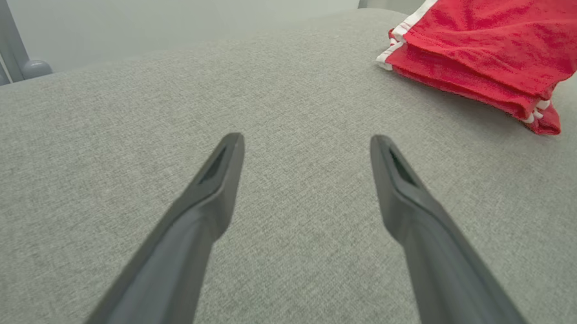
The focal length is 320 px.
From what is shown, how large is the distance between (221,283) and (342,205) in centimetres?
8.2

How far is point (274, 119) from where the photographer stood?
0.805ft

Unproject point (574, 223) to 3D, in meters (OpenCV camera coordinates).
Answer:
(0.207, 0.046, 0.219)

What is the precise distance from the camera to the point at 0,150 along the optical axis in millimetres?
198

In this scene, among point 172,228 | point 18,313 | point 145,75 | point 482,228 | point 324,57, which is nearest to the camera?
point 172,228

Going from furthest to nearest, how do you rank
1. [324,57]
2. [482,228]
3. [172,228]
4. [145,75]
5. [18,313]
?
[324,57], [145,75], [482,228], [18,313], [172,228]

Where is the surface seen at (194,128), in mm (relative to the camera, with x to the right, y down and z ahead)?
(-67, -25, 228)

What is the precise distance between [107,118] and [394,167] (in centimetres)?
21.8

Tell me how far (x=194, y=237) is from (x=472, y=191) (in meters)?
0.211

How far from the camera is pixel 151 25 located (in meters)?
0.618

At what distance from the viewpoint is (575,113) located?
33.1cm

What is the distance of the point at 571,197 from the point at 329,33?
0.309m

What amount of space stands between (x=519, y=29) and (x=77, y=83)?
389 millimetres

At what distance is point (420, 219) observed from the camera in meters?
0.074

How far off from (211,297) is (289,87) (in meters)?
0.190

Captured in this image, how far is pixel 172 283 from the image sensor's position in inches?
2.54

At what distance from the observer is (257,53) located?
33.8cm

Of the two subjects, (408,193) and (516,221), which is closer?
(408,193)

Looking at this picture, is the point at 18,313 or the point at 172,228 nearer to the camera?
the point at 172,228

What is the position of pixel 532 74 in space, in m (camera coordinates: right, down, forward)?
(0.210, -0.075, 0.252)

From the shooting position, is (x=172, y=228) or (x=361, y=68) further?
(x=361, y=68)

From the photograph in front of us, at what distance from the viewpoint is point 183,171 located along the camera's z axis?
19.8 centimetres

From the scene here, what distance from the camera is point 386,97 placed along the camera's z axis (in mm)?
288
